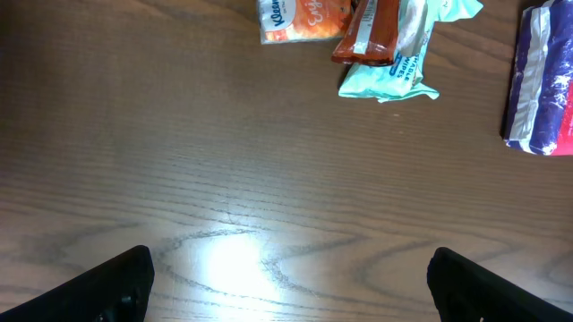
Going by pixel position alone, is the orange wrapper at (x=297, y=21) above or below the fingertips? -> The orange wrapper at (x=297, y=21) appears above the fingertips in the photo.
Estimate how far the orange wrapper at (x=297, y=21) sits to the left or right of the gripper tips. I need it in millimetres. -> It comes to 7mm to the right.
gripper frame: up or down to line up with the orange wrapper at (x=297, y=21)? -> Move up.
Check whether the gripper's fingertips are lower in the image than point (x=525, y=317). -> No.
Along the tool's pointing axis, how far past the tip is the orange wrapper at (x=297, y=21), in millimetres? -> Close to 175mm.
